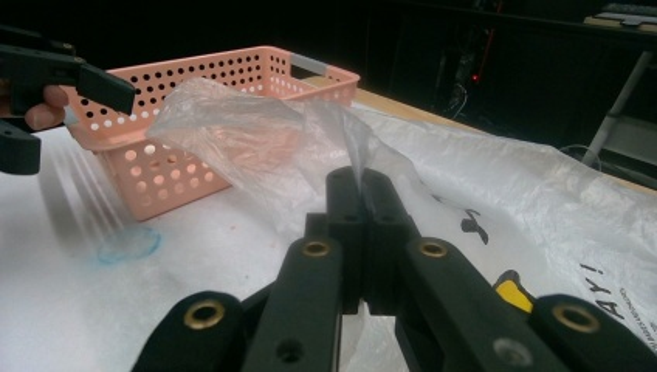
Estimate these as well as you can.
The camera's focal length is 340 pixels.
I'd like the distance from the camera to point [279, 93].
529 mm

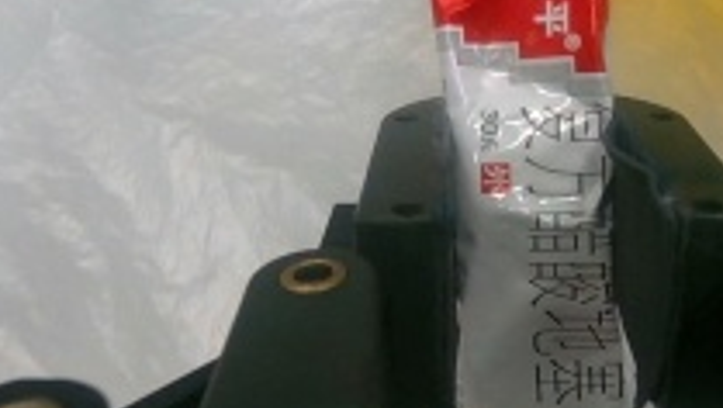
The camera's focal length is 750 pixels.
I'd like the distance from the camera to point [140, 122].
193 mm

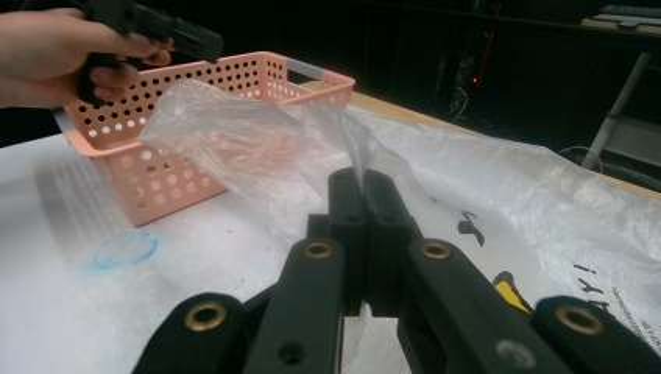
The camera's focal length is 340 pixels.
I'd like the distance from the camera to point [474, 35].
1754 mm

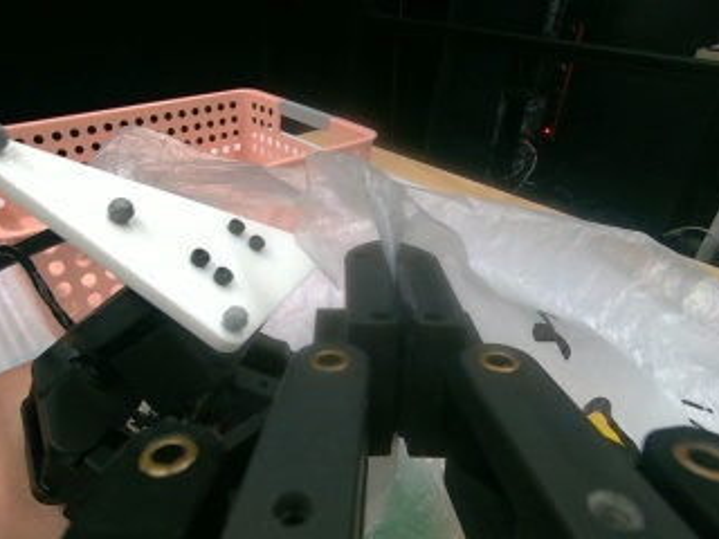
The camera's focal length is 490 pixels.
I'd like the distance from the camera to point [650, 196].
1611 mm

